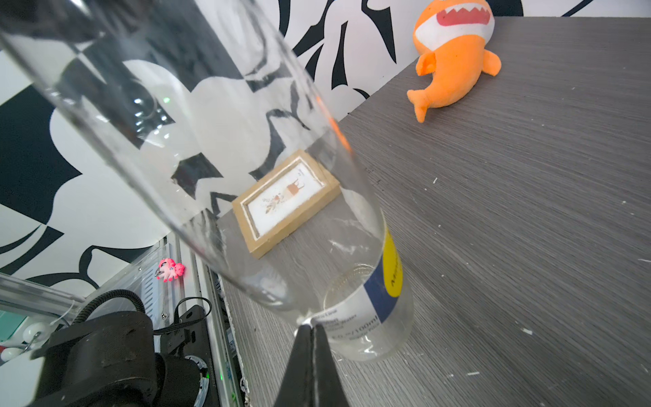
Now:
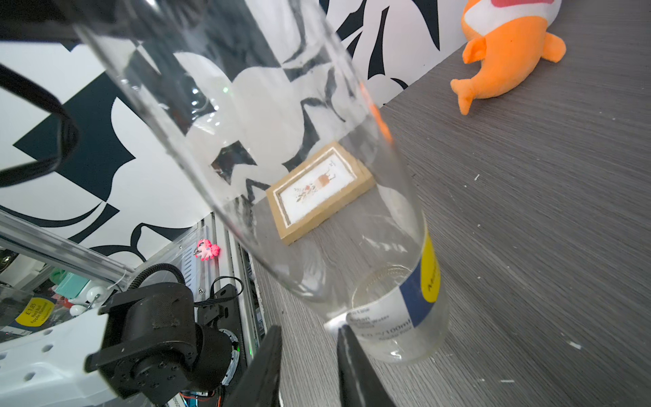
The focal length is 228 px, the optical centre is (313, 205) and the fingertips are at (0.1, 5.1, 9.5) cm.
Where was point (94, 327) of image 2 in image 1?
[26, 374]
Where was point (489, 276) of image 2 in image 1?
[451, 274]
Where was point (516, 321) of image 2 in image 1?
[477, 314]
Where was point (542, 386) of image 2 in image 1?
[503, 374]
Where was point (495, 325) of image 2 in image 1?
[459, 320]
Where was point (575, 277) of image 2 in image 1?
[523, 268]
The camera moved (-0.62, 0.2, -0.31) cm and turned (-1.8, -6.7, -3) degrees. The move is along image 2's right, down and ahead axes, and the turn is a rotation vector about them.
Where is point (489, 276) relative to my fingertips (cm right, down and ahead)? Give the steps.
Match in image 1: (451, 274)
Lens distortion: small
Without the rotation = (451, 274) rotated by (1.8, 6.7, 3) degrees = (485, 280)
Parallax in x = 485 - 489 = -4 px, too small to triangulate
Estimated depth ≈ 22.4 cm
Right of the camera ≈ 17.3 cm
Down from the camera ≈ 6.6 cm
From the fingertips = (right, down, depth) - fingertips = (17.3, 6.6, 22.4) - (0.1, 5.1, 9.5) = (17.2, 1.5, 12.9) cm
Between the fingers? no
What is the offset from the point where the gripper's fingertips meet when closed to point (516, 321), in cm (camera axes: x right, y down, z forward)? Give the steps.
Match in image 1: (477, 314)
Lens distortion: small
Without the rotation = (477, 314) rotated by (1.8, 6.7, 3) degrees = (512, 325)
Parallax in x = 512 - 516 = -4 px, too small to triangulate
Estimated depth ≈ 19.8 cm
Right of the camera ≈ 17.7 cm
Down from the camera ≈ 9.4 cm
From the fingertips = (right, down, depth) - fingertips = (17.7, 9.4, 19.8) - (0.1, 5.1, 9.5) = (17.6, 4.3, 10.3) cm
Between the fingers? no
